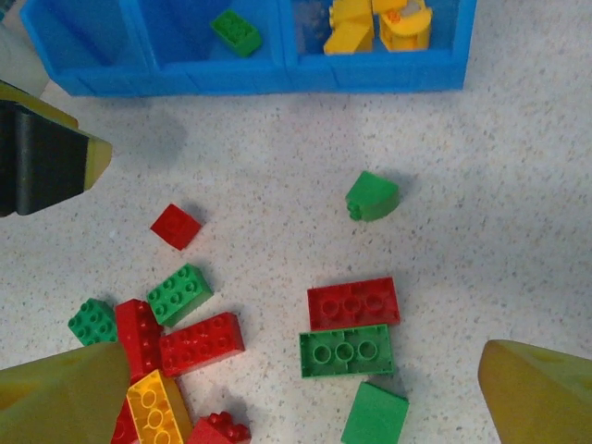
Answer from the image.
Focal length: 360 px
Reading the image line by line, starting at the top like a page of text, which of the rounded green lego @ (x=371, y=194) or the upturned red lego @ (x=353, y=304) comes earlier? the rounded green lego
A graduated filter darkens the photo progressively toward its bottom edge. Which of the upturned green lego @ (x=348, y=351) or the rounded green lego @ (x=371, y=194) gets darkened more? the upturned green lego
